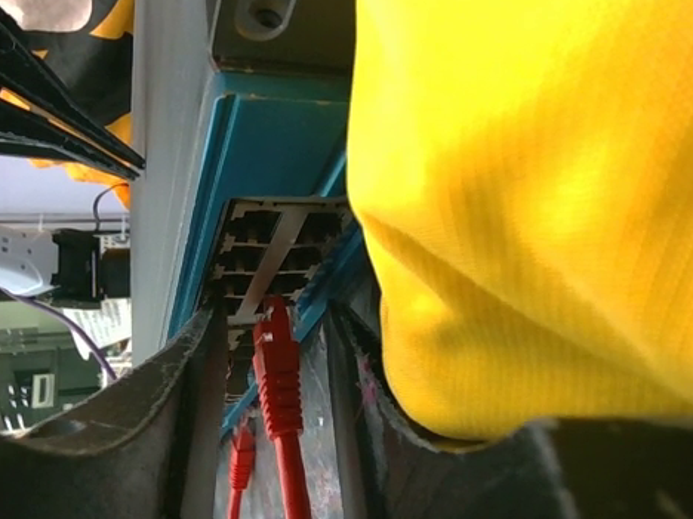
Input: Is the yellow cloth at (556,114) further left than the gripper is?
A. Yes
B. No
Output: B
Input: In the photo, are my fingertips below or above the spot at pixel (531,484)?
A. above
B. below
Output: A
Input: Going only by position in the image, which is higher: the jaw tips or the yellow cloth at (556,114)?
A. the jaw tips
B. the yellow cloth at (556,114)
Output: B
